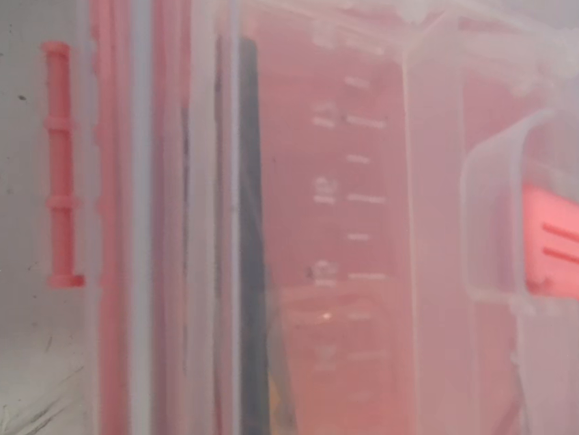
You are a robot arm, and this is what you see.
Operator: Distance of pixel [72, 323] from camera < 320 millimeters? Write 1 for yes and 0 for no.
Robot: 1
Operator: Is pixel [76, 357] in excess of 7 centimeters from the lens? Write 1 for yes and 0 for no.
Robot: 1
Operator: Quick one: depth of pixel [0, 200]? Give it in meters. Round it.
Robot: 0.16 meters
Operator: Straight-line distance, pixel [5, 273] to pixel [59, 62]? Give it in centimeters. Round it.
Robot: 7 centimeters
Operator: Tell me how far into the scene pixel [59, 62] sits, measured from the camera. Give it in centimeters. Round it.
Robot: 17 centimeters
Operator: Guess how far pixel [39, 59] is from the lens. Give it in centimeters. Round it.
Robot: 17 centimeters
